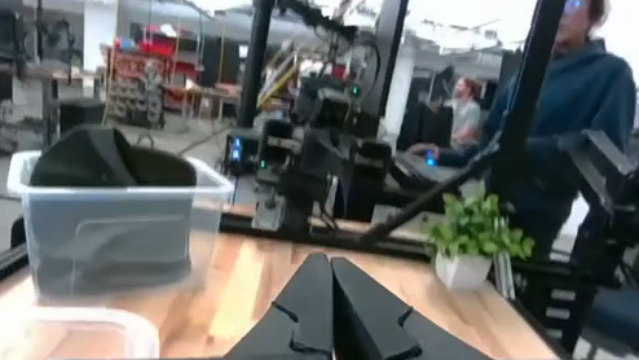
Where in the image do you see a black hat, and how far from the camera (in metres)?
(111, 158), 0.496 metres

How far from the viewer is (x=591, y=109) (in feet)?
3.50

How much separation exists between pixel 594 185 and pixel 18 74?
11.600ft

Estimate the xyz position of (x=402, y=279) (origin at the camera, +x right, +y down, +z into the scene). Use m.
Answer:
(0.129, 0.154, 0.651)

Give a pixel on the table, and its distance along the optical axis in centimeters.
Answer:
[377, 297], 8.0 centimeters

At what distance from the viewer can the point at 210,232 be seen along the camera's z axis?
541mm

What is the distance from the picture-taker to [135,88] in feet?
12.52

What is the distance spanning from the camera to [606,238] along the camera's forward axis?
73.4 cm

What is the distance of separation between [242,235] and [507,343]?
17.95 inches

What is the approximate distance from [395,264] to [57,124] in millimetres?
3252

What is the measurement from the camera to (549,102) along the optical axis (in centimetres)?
109.8

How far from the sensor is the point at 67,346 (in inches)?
8.86

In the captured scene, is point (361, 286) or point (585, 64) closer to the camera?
point (361, 286)

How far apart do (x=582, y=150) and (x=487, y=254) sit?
17.22 inches

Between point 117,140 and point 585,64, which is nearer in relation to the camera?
point 117,140

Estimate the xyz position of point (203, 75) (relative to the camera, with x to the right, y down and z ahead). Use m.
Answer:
(-1.142, -1.021, 4.106)

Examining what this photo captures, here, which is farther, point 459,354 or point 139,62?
point 139,62

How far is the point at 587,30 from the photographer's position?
1106mm

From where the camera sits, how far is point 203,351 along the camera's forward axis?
0.43 meters
